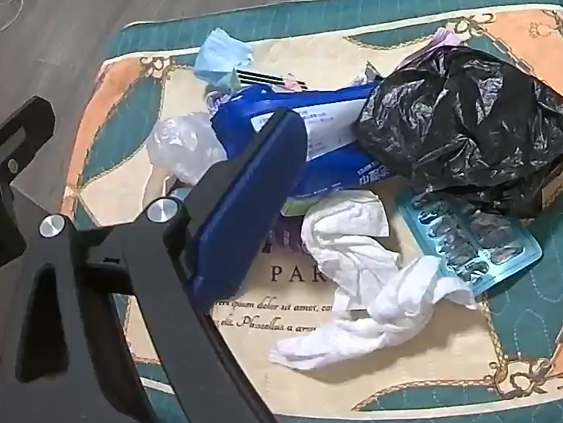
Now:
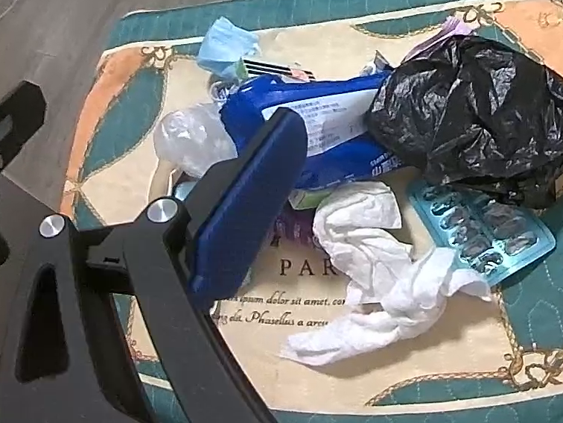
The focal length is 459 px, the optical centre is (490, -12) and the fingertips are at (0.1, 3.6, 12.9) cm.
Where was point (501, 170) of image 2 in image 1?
[485, 179]
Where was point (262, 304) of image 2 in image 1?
[253, 309]
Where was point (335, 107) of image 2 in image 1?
[323, 117]
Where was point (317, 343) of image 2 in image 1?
[305, 348]
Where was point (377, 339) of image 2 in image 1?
[364, 345]
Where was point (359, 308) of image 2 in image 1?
[346, 314]
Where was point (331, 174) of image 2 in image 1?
[318, 183]
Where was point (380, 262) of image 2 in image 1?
[366, 270]
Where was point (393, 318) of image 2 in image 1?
[379, 324]
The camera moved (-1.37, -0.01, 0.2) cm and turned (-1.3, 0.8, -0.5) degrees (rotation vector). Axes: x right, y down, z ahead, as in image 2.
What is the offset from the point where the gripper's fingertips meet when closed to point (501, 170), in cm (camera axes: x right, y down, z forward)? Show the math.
Same point in image 1: (485, 179)
Lens distortion: noticeable, but triangulation still works here
Corrected for the turn = (485, 179) rotated by (1.3, -0.8, 0.5) degrees = (477, 167)
Disparity in x = 477 − 501 = -24 px
Pixels from centre = 477 − 490 = -13 px
Depth = (focal length × move right − pixels from centre × move ahead) ÷ disparity = (459 × (-1.37) − (-13) × 0.2) ÷ (-24) = (-628.83 − (-2.6)) ÷ (-24) = -626.23 ÷ (-24) = 26.1 cm
Right of the camera ≈ 0.6 cm
Down from the camera ≈ 11.0 cm
From the fingertips = (right, down, depth) − fingertips = (0.6, 11.0, 26.1) − (0.1, 3.6, 12.9) = (0.5, 7.4, 13.2) cm
Would closing now pinch that exact spot? no
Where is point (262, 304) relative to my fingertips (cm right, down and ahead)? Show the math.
Same point in image 1: (253, 309)
Lens distortion: too large to triangulate
Depth ≈ 22.9 cm
Right of the camera ≈ -15.6 cm
Down from the camera ≈ 21.6 cm
From the fingertips = (right, down, depth) − fingertips = (-15.6, 21.6, 22.9) − (0.1, 3.6, 12.9) = (-15.7, 18.0, 10.0) cm
Would closing now pinch that exact spot? no
